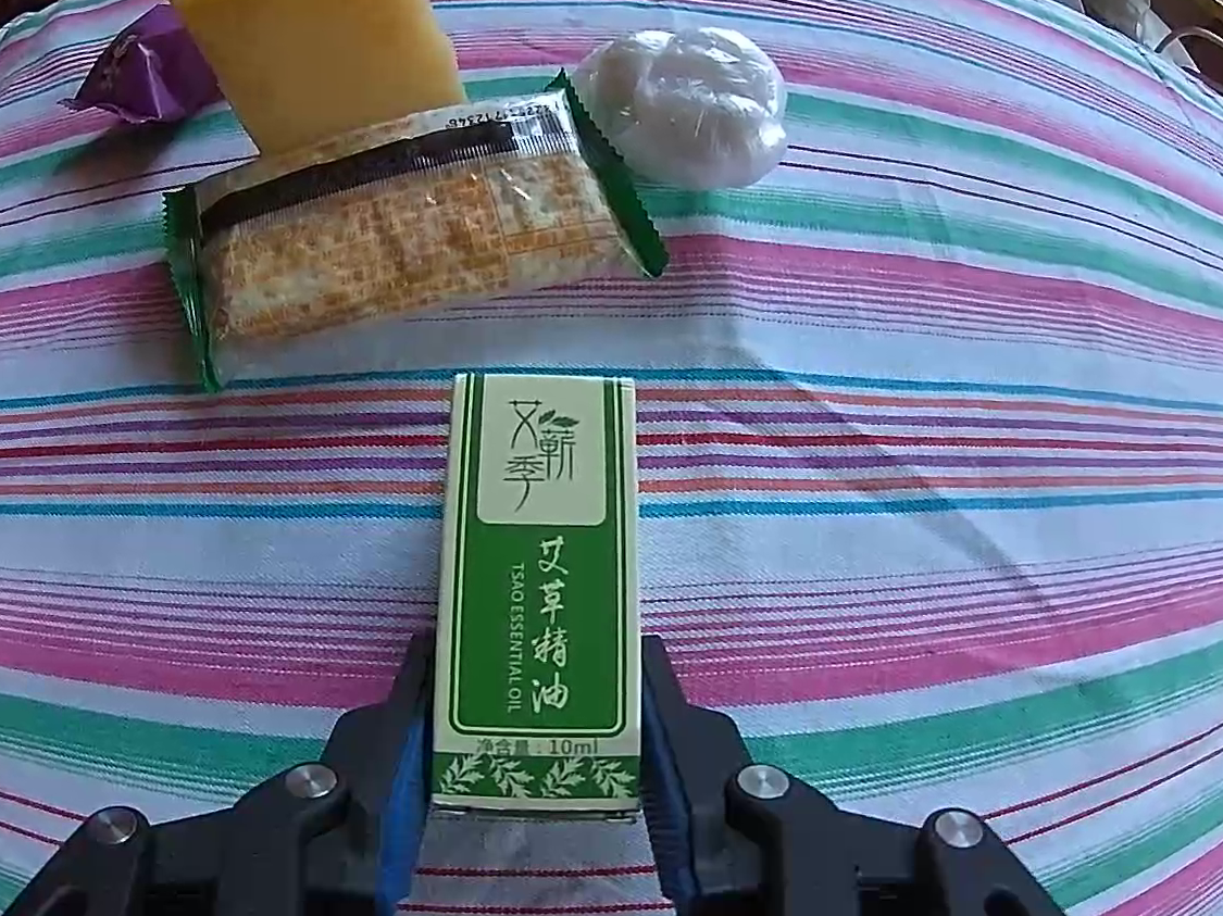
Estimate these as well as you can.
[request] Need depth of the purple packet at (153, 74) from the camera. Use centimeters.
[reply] 15.4
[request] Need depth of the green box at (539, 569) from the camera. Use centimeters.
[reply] 10.1
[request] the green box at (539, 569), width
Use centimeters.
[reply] 3.0
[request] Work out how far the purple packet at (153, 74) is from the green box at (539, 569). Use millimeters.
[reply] 190
